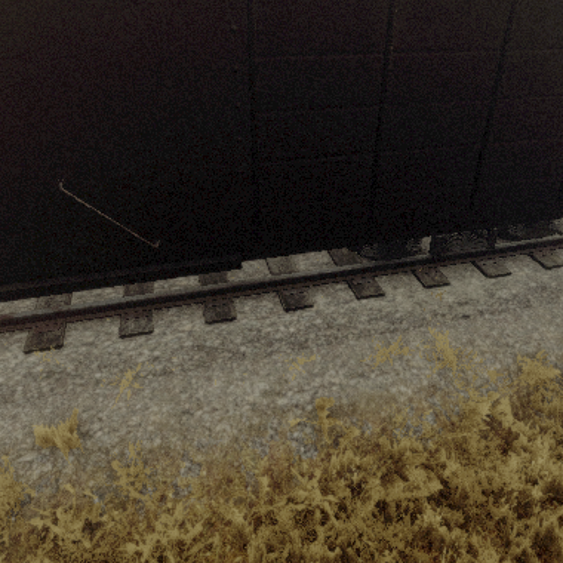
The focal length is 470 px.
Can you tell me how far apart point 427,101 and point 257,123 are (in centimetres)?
183

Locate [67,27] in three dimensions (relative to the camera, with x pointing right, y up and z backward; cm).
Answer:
(-169, 202, -360)

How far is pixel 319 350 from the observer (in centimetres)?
604

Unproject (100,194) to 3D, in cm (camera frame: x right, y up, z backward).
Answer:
(-169, 84, -447)

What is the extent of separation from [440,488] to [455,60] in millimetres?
4213

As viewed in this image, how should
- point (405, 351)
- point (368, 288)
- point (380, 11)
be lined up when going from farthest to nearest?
point (368, 288) → point (405, 351) → point (380, 11)

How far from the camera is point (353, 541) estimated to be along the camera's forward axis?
4457mm

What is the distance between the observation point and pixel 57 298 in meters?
6.57

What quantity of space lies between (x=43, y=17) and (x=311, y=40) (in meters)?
2.20

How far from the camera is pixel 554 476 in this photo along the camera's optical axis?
494cm

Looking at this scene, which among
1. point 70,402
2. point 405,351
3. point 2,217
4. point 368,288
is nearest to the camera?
point 2,217

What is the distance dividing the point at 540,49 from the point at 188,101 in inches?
147

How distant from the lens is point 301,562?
452 centimetres

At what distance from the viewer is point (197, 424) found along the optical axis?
206 inches

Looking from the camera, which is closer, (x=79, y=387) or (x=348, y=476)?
(x=348, y=476)

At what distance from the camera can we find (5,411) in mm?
5388

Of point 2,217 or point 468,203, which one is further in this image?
point 468,203

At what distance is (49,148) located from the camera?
13.5 feet

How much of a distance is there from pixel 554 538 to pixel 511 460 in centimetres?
70

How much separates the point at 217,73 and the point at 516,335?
4.96m

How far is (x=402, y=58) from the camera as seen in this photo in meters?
4.37

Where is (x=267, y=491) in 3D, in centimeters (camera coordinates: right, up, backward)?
(-12, -203, -503)

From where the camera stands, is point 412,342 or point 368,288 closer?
point 412,342
